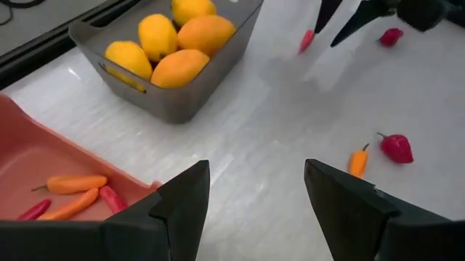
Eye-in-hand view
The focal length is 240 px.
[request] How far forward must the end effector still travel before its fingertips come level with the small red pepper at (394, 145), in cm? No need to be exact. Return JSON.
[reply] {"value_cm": 16}
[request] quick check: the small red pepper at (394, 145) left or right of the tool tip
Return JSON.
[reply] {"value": "right"}
